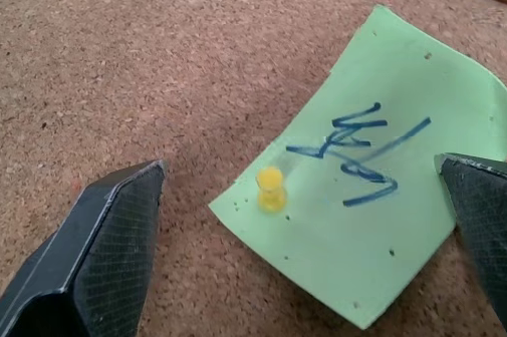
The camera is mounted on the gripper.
To crop away whatever lies beyond the yellow pushpin, on the side opposite the green note, which edge of the image would you trim, right or left? Format: JSON
Answer: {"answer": "left"}
Suppose the yellow pushpin leans over sideways onto the green note. Which side of the yellow pushpin should be propped, left or right, camera's view? Format: JSON
Answer: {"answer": "right"}
